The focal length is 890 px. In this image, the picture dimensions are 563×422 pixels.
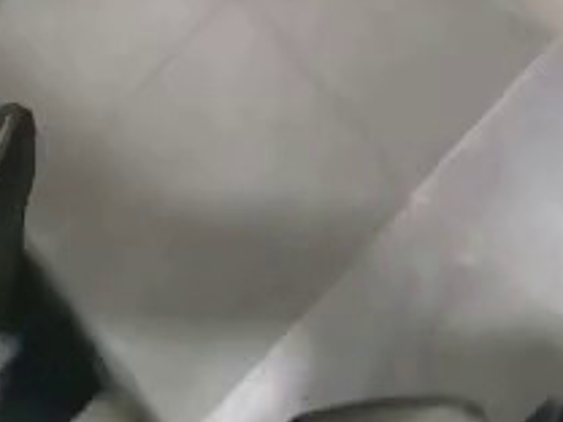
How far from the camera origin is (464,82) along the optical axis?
1015 millimetres

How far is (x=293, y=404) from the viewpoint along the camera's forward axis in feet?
3.393

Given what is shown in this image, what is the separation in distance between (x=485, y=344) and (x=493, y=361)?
1.9 cm

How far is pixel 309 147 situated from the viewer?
96.5 centimetres

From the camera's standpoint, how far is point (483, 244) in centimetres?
98.0

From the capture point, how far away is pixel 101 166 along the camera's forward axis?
0.864 m

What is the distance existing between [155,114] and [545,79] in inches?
18.40

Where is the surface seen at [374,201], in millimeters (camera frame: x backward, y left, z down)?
(-1052, -111, -13)

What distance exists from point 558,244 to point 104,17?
517 millimetres

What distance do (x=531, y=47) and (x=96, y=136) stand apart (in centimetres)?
52.2

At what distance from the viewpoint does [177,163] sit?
903 millimetres

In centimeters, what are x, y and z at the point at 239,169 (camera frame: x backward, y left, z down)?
(-93.7, 4.3, -4.6)

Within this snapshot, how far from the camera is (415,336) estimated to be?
98.1 cm

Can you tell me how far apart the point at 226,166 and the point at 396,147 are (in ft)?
0.698

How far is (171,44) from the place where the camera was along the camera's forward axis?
32.71 inches

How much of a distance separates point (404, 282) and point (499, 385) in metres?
0.162

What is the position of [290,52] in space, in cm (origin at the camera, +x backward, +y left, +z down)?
(-89.2, -1.0, -16.1)

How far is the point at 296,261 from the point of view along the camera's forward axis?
1.046m
